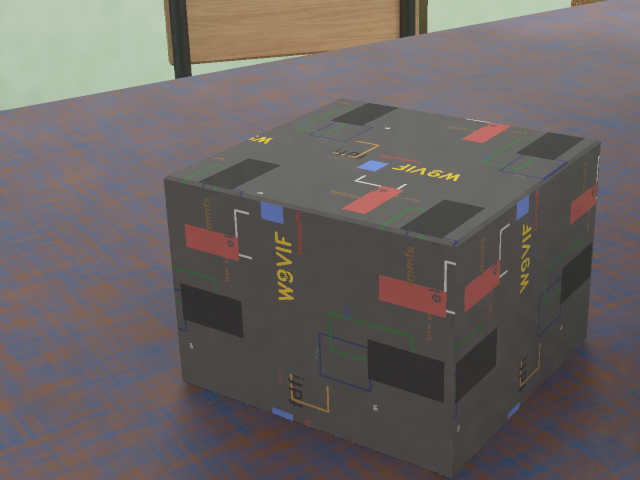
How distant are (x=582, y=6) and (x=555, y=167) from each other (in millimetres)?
502

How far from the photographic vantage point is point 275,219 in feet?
0.87

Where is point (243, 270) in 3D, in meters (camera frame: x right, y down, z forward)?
(-0.019, 0.008, 0.277)

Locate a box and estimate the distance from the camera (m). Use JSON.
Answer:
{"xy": [385, 273], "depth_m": 0.251}

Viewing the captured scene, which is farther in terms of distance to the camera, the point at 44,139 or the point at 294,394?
the point at 44,139

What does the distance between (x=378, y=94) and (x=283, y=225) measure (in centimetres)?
31.2

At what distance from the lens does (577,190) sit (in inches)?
11.43

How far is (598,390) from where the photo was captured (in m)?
0.30

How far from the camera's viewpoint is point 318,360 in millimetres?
273

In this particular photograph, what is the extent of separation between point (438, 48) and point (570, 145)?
368 millimetres

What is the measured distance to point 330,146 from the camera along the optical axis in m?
0.30

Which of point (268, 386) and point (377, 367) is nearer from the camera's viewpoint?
point (377, 367)

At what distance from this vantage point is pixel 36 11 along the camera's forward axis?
3477 mm

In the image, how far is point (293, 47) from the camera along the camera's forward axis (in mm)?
1812

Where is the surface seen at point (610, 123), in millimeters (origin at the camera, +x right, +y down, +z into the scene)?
(134, -54, 509)

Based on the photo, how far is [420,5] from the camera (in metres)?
2.52

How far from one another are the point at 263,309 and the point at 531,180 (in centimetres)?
7.4

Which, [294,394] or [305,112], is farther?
[305,112]
